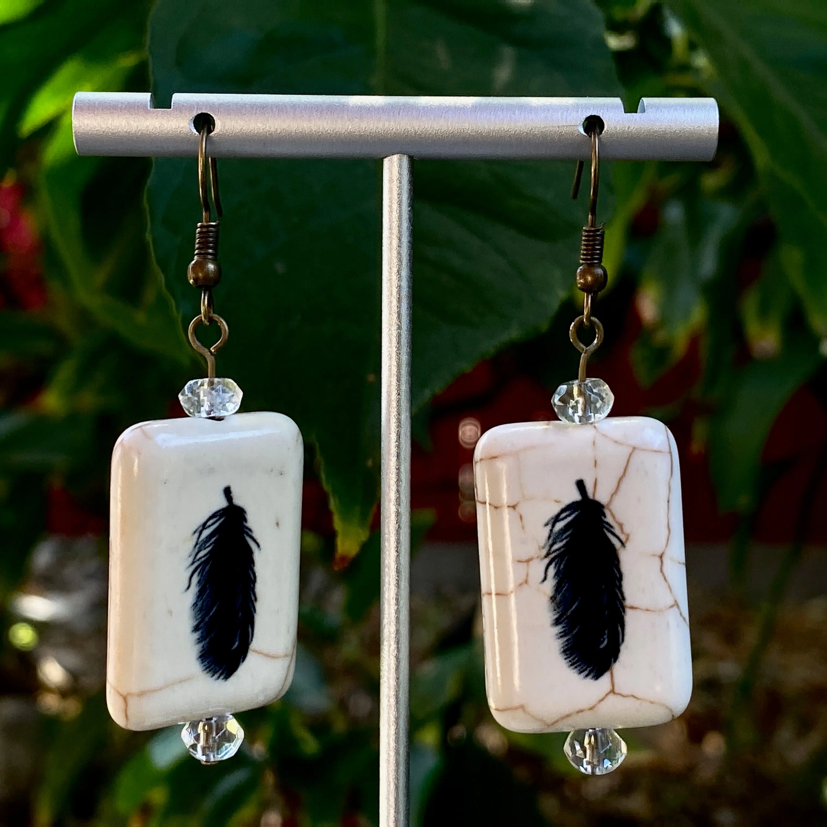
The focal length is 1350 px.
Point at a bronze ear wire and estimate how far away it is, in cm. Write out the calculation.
Position in the image: (589, 248)
Endpoints: (584, 380), (594, 119)
Span in the image = √((594 − 584)² + (380 − 119)²) = 261 px
True span ≈ 2.5 cm
Depth = focal length × true span ÷ span in the image = 1350 × 2.5 ÷ 261 = 12.9 cm
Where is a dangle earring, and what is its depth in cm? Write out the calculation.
Position in the image: (583, 559)
Endpoints: (588, 122), (588, 772)
Span in the image = 772 − 122 = 650 px
True span ≈ 6.3 cm
Depth = focal length × true span ÷ span in the image = 1350 × 6.3 ÷ 650 = 13.1 cm
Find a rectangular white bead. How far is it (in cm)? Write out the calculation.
Position in the image: (164, 549)
Endpoints: (171, 723), (226, 418)
Span in the image = √((226 − 171)² + (723 − 418)²) = 310 px
True span ≈ 2.9 cm
Depth = focal length × true span ÷ span in the image = 1350 × 2.9 ÷ 310 = 12.6 cm
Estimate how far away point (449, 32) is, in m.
0.146
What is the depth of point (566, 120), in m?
0.122
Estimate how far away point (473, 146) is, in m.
0.123
